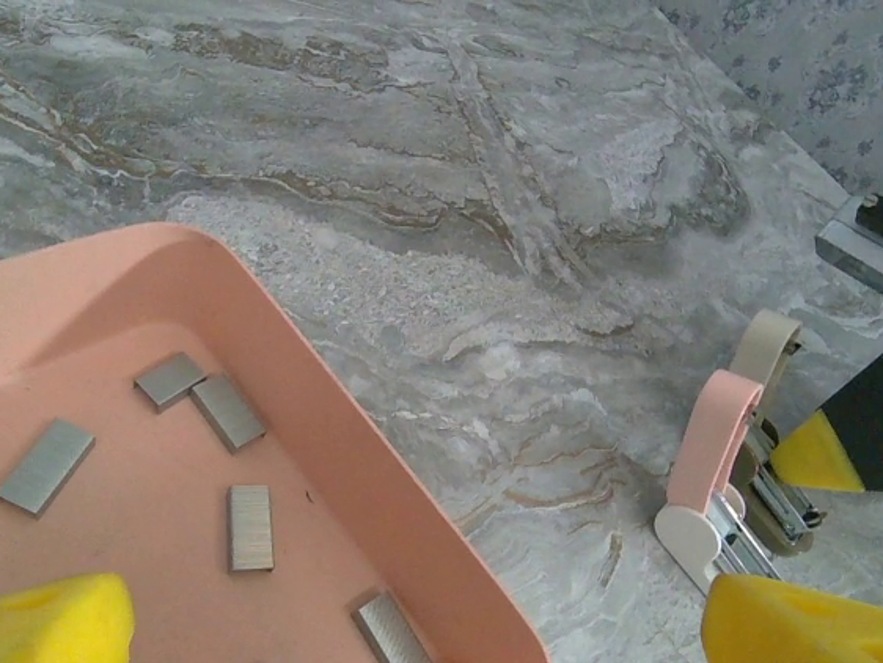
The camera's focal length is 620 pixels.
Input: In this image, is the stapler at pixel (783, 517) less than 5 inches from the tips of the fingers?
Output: nope
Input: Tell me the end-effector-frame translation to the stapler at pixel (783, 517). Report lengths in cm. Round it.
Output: right 16, down 10 and forward 15
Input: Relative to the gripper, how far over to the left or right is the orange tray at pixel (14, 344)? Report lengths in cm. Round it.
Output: left 12
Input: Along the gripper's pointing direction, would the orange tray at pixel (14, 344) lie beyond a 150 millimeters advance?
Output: nope
